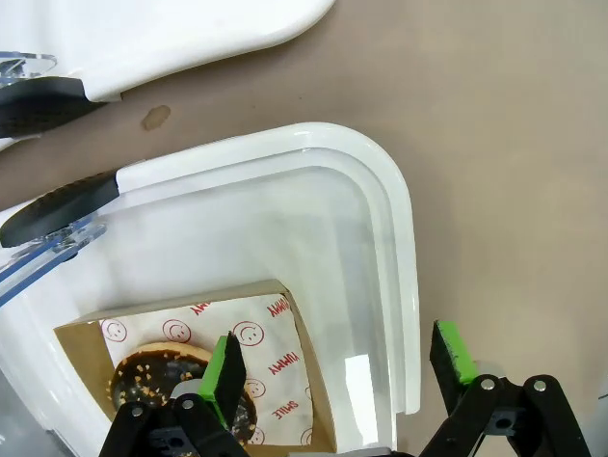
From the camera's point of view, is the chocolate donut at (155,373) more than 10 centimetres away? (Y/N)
Y.

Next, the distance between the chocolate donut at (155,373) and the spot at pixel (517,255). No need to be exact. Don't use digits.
Twenty-three centimetres.

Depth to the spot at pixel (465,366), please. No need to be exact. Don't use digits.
Ten centimetres.

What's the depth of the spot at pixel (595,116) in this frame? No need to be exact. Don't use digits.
Seventeen centimetres.

